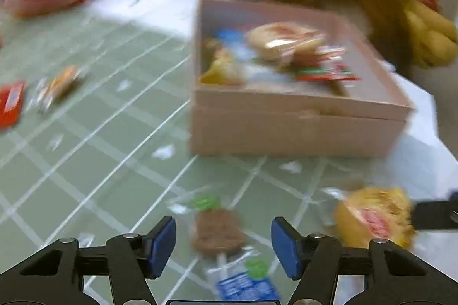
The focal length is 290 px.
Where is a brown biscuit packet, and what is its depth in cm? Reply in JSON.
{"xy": [219, 233], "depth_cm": 19.6}
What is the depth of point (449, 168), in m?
0.268
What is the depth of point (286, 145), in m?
0.240
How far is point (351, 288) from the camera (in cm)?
17.3
